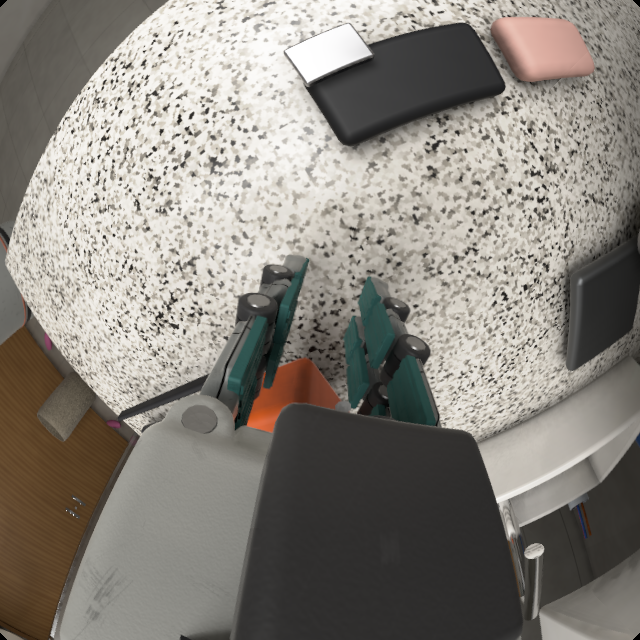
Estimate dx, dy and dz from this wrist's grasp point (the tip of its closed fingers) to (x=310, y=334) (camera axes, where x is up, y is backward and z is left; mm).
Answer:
(-14, -82, 12)

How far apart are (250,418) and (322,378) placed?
5.7 cm

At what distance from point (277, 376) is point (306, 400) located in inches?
1.35

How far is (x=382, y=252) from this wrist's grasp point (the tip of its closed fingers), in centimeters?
7.6

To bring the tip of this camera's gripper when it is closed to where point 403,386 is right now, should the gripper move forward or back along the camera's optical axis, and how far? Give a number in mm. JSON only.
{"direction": "back", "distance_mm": 59}

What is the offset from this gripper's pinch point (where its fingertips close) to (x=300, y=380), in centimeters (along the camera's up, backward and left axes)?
(-3.8, -1.2, 1.6)

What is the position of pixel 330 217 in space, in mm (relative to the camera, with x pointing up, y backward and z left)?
(72, -180, -7)

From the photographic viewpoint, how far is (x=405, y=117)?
124 mm

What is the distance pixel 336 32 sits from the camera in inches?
3.54

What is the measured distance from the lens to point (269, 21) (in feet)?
0.33

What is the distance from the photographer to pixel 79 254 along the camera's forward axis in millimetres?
200

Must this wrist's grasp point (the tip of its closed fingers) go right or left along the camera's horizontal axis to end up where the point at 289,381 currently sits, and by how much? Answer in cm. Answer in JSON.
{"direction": "left", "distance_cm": 2.3}

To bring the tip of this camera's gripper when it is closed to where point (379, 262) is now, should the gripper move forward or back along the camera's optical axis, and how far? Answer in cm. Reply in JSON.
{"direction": "forward", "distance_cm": 4.5}

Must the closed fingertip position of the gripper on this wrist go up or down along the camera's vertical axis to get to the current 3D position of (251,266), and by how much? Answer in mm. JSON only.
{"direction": "up", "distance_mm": 40}

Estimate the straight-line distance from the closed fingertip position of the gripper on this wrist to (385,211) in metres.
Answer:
0.09

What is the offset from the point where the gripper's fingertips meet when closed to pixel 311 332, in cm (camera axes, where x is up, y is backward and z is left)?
(-1.2, -8.1, 1.1)

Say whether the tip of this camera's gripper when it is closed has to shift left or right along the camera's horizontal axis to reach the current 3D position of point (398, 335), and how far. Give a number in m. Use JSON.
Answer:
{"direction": "right", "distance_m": 0.030}

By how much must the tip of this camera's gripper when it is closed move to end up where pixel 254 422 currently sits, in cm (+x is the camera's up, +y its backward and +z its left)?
(-6.4, -0.5, 4.4)

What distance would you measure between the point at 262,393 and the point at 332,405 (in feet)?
0.16

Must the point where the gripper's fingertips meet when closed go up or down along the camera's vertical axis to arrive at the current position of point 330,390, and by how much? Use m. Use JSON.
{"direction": "down", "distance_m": 0.052}
